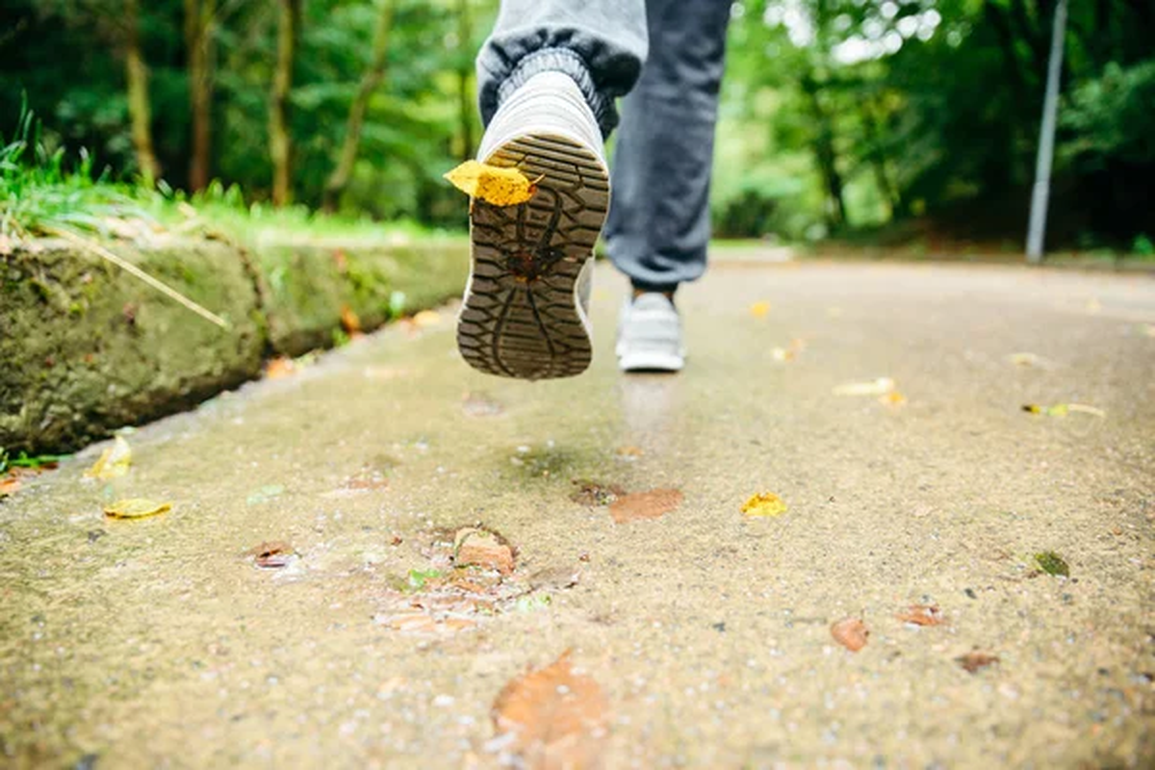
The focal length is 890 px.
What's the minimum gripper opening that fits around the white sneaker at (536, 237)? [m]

roughly 0.092 metres

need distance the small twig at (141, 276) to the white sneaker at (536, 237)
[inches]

roughly 17.3 inches

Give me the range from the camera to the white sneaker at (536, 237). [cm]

roughly 65.5 centimetres

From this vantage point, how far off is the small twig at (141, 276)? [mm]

roughly 860 millimetres

